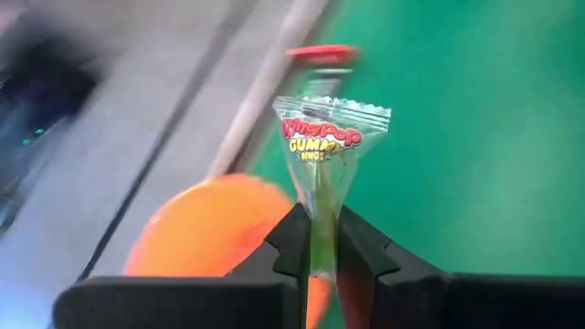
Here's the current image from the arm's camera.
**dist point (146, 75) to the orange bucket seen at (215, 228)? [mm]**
2226 mm

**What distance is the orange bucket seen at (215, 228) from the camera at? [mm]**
304 mm

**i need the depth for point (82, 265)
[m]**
1.759 m

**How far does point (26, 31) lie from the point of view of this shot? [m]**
2.213 m

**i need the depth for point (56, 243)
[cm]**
191.9 cm

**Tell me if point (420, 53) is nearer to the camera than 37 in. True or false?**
true

